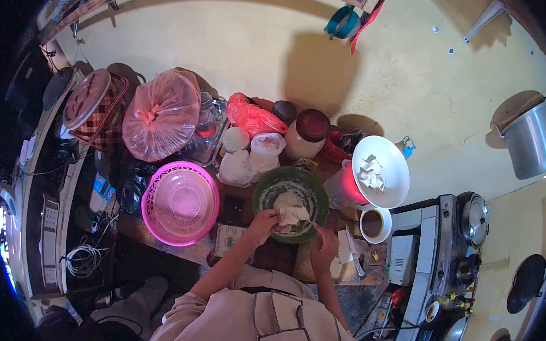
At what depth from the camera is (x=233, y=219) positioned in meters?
0.60

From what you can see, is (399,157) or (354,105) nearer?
(399,157)

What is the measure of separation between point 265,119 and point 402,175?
0.43 m

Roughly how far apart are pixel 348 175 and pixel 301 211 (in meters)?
0.16

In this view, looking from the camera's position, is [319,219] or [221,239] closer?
[221,239]

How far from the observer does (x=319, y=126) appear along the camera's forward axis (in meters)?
0.55

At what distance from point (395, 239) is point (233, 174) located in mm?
1621

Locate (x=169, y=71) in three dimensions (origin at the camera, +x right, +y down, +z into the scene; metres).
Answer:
(-0.362, -0.342, 0.522)

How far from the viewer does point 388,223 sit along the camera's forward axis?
0.62 meters

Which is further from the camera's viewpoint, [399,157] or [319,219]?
[319,219]

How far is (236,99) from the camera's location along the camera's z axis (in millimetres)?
615

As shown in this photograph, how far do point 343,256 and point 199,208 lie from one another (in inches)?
20.88

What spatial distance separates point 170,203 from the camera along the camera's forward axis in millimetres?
586

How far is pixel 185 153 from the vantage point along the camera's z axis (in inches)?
26.23

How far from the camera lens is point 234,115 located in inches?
23.53

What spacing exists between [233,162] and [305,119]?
25.1 cm

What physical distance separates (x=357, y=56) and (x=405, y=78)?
0.512 ft

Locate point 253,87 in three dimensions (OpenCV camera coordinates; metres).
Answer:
(-0.072, -0.291, 0.621)

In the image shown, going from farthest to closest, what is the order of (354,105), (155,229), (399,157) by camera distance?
(354,105), (155,229), (399,157)

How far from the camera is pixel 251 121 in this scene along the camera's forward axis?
0.56 meters

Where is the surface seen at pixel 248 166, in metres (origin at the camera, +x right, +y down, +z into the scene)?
(-0.076, -0.012, 0.589)

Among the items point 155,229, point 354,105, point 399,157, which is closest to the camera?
point 399,157

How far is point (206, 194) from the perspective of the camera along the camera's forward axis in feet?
1.92
